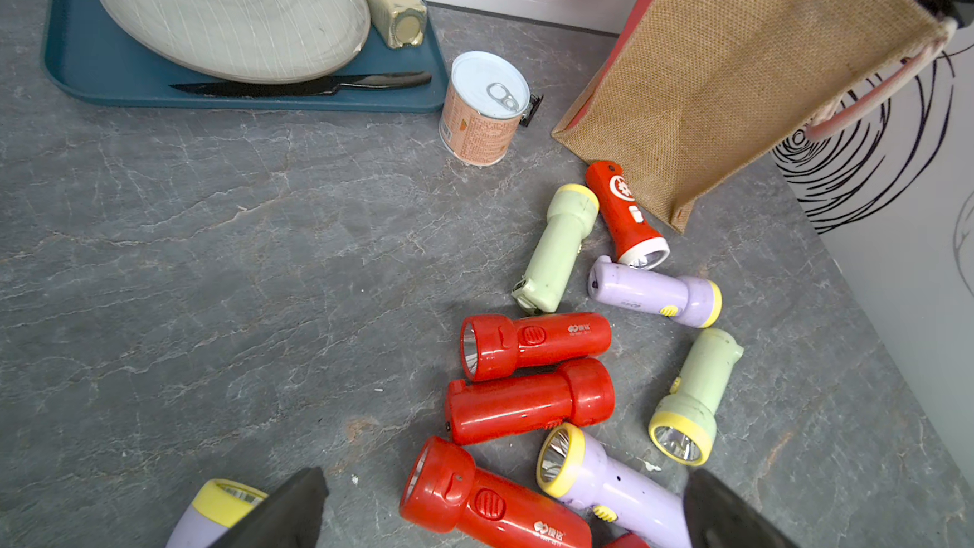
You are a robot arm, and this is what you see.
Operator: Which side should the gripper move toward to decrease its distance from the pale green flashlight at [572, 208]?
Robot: Right
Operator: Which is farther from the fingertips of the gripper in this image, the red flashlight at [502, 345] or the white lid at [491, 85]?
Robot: The white lid
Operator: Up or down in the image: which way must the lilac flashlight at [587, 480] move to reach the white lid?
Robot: Up
